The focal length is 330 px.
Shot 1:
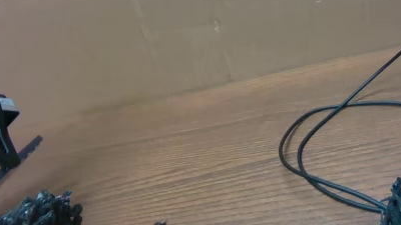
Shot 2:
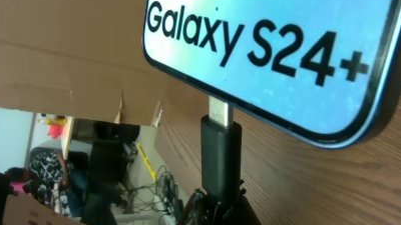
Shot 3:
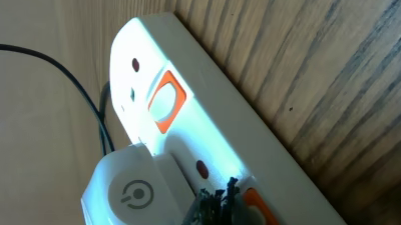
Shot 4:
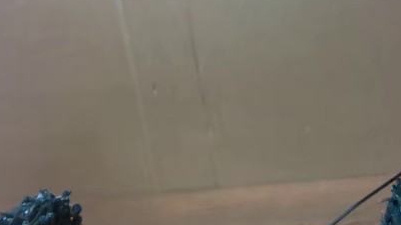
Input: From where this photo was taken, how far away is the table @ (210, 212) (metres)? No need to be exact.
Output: 0.61 m
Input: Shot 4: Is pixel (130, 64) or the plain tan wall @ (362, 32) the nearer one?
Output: The plain tan wall @ (362, 32)
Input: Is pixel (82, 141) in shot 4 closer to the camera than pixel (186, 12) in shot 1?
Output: No
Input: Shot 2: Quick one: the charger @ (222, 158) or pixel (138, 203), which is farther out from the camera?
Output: Pixel (138, 203)
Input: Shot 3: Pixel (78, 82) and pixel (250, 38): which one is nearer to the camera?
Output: Pixel (250, 38)
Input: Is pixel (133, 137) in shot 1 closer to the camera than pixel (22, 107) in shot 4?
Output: Yes
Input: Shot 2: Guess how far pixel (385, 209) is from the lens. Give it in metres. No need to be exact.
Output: 0.32 m
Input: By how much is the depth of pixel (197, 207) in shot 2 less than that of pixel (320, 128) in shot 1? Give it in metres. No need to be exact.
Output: 0.34 m
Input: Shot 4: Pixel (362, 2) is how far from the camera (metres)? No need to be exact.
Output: 0.53 m
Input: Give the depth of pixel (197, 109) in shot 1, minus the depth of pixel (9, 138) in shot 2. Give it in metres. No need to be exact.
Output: -2.54 m
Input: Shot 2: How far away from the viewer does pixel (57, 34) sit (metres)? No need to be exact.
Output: 0.75 m
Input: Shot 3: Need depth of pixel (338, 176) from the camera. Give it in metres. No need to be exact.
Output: 0.09 m
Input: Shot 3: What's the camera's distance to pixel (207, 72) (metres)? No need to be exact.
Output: 0.13 m
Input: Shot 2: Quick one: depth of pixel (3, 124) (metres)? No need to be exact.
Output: 3.10 m
